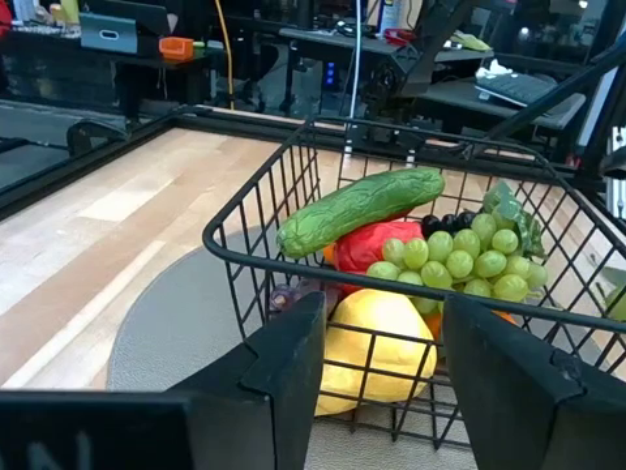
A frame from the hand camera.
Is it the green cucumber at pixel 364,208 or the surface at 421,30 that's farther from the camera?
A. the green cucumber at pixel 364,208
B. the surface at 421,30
B.

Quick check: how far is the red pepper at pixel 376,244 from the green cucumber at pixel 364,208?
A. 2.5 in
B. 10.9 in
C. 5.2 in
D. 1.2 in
D.

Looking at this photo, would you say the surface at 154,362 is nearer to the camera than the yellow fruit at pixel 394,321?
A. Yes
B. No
B.

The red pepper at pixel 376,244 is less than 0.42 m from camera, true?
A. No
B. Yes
B.

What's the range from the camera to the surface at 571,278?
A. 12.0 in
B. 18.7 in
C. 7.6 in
B.

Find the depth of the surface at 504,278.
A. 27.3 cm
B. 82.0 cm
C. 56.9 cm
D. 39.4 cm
A.

